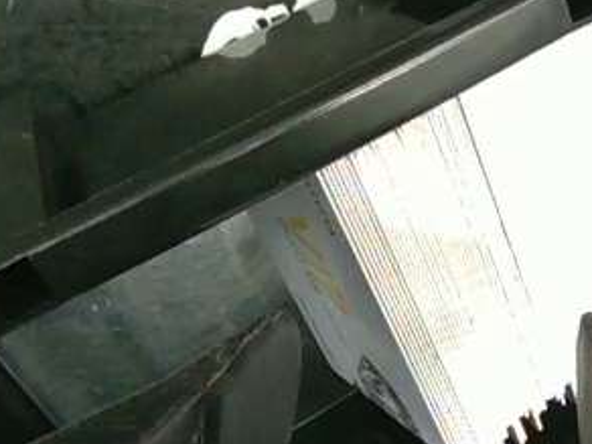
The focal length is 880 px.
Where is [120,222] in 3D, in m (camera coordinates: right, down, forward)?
(-0.022, 0.000, 0.120)

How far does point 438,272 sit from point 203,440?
7.3cm

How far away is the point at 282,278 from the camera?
0.22 metres

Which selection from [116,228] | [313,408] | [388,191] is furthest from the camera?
[313,408]

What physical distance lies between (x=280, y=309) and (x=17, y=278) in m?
0.11

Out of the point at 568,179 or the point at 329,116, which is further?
the point at 568,179

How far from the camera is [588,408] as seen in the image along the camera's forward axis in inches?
4.92

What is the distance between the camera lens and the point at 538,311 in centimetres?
17.3

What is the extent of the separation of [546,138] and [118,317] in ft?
0.36

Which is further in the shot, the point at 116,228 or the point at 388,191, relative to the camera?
the point at 388,191

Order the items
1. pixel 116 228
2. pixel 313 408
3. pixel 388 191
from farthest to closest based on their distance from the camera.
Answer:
1. pixel 313 408
2. pixel 388 191
3. pixel 116 228

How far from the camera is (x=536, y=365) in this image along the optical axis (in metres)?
0.18

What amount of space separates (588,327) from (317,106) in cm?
5.2

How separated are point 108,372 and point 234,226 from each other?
4.6cm

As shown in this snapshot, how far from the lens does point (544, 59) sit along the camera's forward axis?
0.15m

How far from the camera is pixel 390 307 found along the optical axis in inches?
6.41

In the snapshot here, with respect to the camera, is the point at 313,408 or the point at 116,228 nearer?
the point at 116,228

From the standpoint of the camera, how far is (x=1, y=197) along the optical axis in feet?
0.47

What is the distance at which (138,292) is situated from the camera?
21.5 cm

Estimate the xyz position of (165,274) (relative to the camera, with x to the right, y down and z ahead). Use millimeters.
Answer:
(-29, 12, 215)

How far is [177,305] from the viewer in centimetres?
21.9

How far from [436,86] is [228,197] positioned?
0.03 meters

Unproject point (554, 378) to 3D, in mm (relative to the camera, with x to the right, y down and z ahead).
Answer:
(56, 34, 183)
